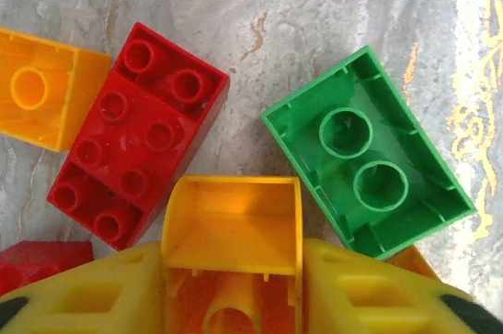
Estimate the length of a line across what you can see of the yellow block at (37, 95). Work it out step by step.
Real span ≈ 3.1 cm
Edge pixels: (26, 140), (51, 41)
Span in the image = √((51 - 26)² + (140 - 41)²) = 102 px
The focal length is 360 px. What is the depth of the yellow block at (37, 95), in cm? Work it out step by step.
Depth = focal length · real span / span in the image = 360 · 3.1 / 102 = 10.9 cm
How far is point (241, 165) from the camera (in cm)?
12.0
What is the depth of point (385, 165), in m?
0.097
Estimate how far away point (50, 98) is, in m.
0.109
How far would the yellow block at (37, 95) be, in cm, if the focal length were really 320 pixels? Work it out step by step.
Depth = focal length · real span / span in the image = 320 · 3.1 / 102 = 9.7 cm
